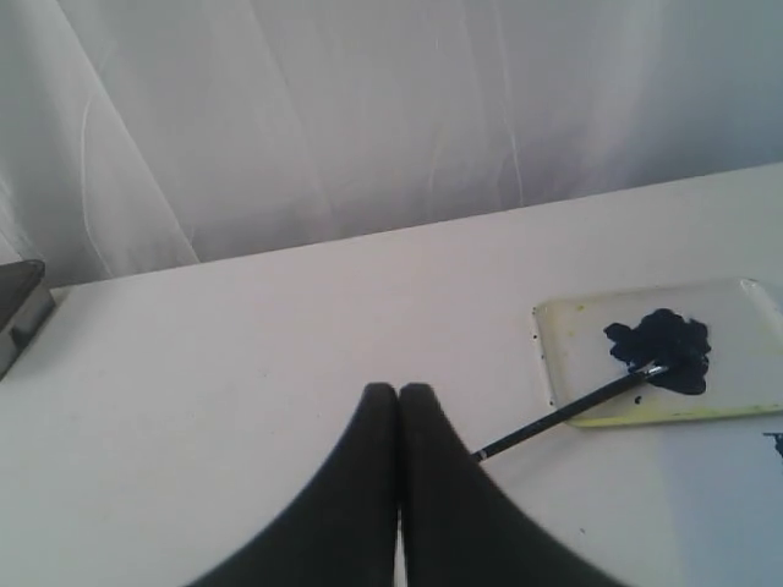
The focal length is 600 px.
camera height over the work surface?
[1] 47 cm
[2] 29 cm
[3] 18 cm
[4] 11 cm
[1] 47 cm
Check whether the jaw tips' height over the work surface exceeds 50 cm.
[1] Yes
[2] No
[2] No
